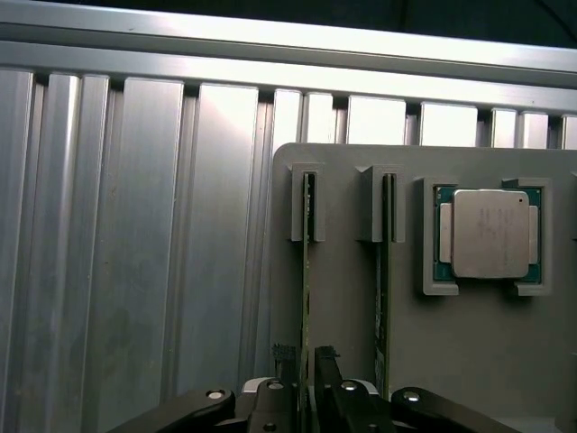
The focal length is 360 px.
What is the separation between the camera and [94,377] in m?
0.182

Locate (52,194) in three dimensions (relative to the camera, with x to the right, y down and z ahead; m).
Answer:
(-0.123, -0.014, 0.184)

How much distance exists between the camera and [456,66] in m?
0.194

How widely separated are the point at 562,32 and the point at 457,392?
54.73 inches

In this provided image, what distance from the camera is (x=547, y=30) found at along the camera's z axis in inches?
43.71

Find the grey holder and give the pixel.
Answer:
[343,297]

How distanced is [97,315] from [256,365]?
0.285 ft

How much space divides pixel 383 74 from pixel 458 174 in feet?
0.220

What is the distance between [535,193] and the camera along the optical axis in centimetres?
17.3

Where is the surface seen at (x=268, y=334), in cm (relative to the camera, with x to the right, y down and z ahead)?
(-1.0, 5.9, 18.5)

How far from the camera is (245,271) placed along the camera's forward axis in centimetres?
18.6

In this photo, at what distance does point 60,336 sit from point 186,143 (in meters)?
0.120

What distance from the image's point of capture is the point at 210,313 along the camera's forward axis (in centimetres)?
18.5

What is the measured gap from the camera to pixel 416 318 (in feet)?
0.590

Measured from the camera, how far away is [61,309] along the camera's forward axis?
18.3cm
